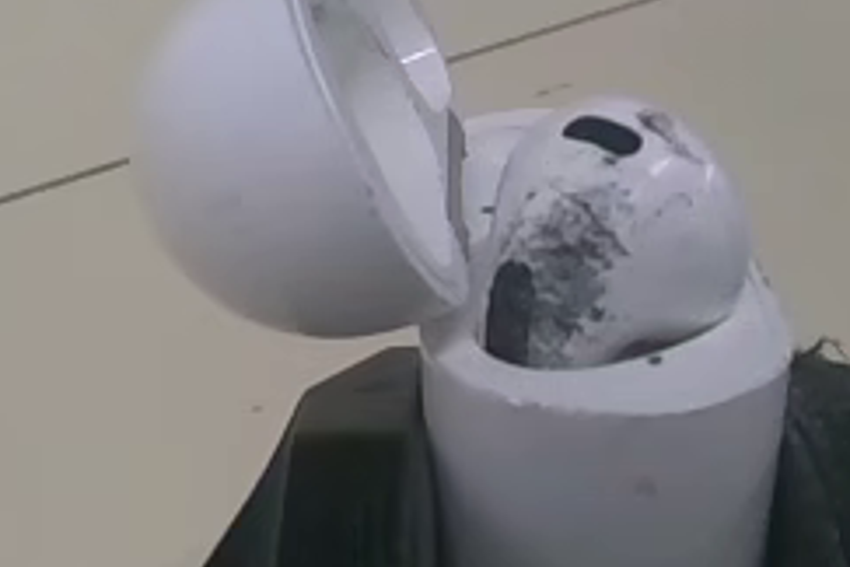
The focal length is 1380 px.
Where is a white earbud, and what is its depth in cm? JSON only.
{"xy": [617, 250], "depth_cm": 7.0}
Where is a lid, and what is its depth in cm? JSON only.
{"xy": [299, 155], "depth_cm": 6.6}
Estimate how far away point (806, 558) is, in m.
0.072
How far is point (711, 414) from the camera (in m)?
0.069
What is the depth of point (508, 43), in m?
0.327
